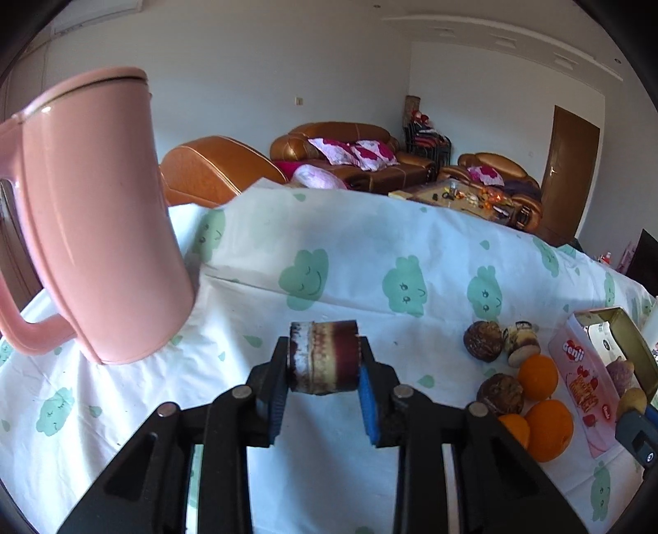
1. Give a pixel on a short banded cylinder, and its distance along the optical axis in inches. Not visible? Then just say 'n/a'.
(323,356), 3.8 in
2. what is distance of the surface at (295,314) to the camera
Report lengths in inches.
8.1 in
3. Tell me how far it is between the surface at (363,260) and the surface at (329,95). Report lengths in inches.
121.8 in
